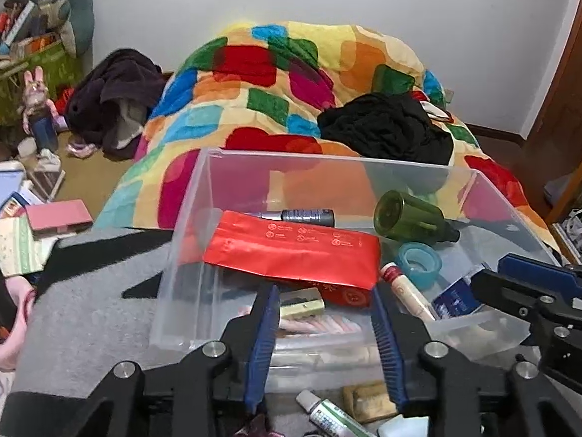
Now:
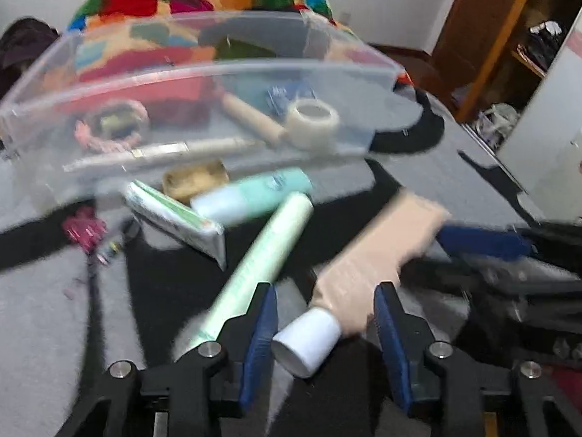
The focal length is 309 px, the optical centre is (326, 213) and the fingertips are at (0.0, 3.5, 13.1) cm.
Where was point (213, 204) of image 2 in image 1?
[403, 435]
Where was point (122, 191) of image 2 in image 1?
[302, 403]
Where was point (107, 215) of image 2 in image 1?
[283, 424]
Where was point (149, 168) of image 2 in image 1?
[326, 372]
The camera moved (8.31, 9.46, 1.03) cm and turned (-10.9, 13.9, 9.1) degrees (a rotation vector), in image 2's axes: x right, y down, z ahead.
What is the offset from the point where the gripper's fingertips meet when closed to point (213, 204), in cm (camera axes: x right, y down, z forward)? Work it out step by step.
Match in image 1: (403, 435)
Lens distortion: too large to triangulate
Estimated depth ≈ 15.4 cm
Right of the camera ≈ -6.0 cm
Down from the camera ≈ -0.5 cm
From the fingertips = (right, down, depth) − fingertips = (-6.0, -0.5, 15.4) − (0.0, 3.5, 13.1) = (-6.0, -4.0, 2.3) cm
Between the fingers? no
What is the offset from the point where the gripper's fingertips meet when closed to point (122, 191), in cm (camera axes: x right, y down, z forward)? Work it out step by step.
Match in image 1: (302, 403)
Lens distortion: too large to triangulate
Estimated depth ≈ 16.0 cm
Right of the camera ≈ -12.7 cm
Down from the camera ≈ -1.3 cm
From the fingertips = (right, down, depth) − fingertips = (-12.7, -1.3, 16.0) − (0.0, 3.5, 13.1) = (-12.7, -4.8, 2.9) cm
Between the fingers? no
